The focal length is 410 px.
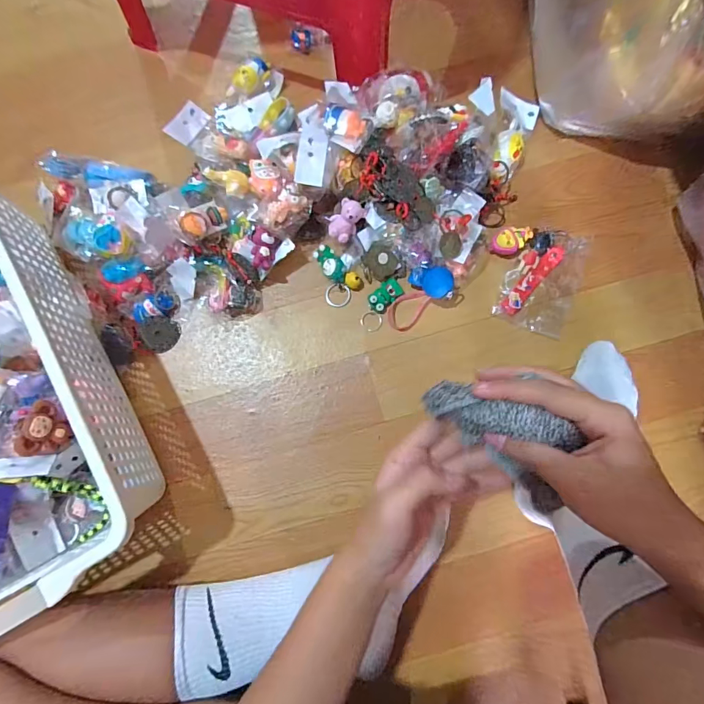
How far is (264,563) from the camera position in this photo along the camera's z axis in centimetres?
45.4

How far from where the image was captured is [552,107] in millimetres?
506

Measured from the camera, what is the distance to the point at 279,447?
46.6cm

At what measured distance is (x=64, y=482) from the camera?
0.387 m

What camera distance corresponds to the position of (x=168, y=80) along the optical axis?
20.75 inches

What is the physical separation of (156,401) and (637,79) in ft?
2.047

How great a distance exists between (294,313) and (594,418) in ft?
1.120

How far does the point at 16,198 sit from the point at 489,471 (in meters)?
0.662

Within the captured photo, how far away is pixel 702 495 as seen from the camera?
446 millimetres

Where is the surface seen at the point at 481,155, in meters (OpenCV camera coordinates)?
(0.145, -0.221, 0.457)

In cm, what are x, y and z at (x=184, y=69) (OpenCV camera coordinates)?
(-22.0, -37.2, 53.4)

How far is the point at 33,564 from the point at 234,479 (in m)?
0.198

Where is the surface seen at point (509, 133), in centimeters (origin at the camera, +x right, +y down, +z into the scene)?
(18.4, -25.5, 47.3)

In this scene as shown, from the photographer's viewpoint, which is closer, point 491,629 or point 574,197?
point 491,629

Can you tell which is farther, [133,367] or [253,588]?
[133,367]

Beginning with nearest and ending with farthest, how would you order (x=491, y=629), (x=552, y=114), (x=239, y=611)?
(x=239, y=611), (x=491, y=629), (x=552, y=114)

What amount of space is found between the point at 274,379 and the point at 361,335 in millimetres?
115

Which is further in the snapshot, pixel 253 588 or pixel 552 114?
pixel 552 114

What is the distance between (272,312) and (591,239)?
402 millimetres

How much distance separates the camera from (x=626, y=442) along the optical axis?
226mm

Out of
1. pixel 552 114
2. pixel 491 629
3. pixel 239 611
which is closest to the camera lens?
pixel 239 611

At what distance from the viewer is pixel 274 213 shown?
446 mm

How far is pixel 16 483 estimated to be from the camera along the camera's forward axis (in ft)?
1.253
